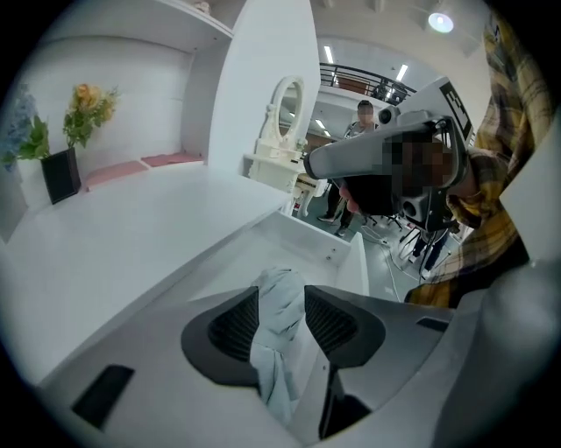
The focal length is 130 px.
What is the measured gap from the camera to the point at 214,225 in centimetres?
18.1

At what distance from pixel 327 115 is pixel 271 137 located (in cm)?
413.1

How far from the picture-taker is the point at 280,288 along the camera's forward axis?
0.593ft

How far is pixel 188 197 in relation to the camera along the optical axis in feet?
0.737

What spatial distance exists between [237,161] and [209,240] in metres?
0.892

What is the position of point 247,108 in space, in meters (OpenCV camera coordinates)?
(-0.224, -0.758, 0.692)

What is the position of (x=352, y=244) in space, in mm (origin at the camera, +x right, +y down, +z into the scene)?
(182, 55, 315)

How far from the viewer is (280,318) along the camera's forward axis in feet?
0.497

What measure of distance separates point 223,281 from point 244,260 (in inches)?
2.85

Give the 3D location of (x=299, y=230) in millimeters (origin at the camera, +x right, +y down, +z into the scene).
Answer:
(48, 21, 362)

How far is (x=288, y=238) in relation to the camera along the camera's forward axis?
0.384 meters

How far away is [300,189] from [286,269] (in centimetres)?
90.6

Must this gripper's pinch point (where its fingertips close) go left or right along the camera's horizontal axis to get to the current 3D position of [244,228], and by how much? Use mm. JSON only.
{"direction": "left", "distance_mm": 67}

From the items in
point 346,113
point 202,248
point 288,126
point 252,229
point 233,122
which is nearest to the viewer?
point 202,248

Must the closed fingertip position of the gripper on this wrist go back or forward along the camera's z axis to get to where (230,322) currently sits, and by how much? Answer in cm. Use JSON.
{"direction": "back", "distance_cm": 5.0}

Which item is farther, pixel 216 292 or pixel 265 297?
pixel 216 292

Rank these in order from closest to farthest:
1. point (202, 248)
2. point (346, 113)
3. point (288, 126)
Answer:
point (202, 248)
point (288, 126)
point (346, 113)

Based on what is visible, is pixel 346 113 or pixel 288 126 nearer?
pixel 288 126

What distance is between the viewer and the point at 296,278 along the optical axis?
0.199m

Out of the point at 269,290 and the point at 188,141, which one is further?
the point at 188,141

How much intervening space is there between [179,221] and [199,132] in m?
0.456

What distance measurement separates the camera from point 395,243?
7.199 feet

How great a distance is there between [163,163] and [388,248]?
9.650ft

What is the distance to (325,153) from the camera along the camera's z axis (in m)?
0.085

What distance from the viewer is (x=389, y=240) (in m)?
2.255

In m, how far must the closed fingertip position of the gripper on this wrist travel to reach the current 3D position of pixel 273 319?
0.086

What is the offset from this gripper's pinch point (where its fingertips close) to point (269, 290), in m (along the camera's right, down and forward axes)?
(-0.026, 0.044, 0.067)
